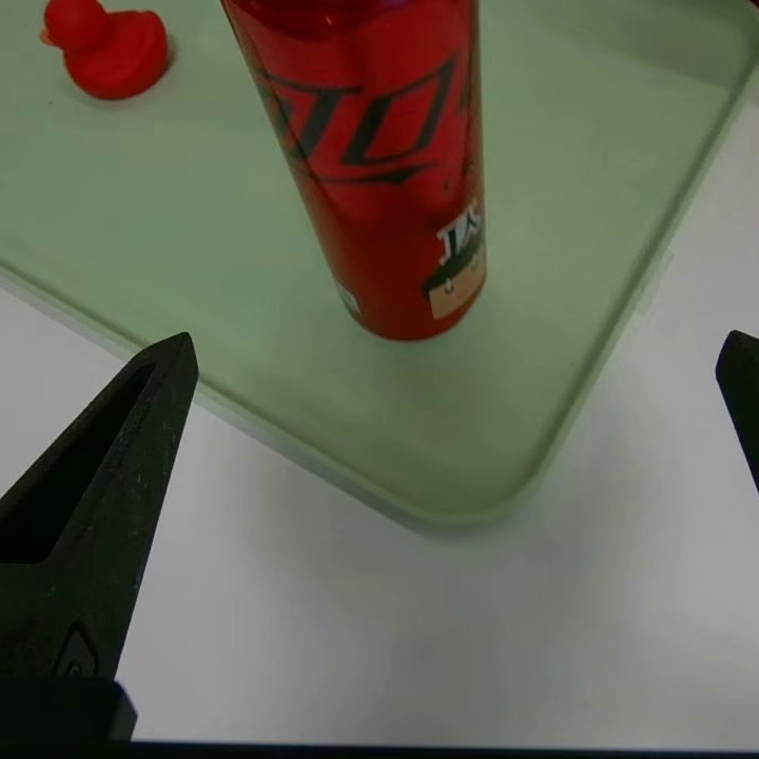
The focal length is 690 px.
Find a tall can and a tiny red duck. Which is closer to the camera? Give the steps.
Tall can: at (364, 64), depth ≈ 13.9 cm
Tiny red duck: at (116, 43), depth ≈ 31.0 cm
Compare the depths: 13.9 < 31.0
Closer to the camera: tall can
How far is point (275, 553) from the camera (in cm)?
23.3
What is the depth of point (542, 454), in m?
0.23
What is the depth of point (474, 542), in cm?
22.7
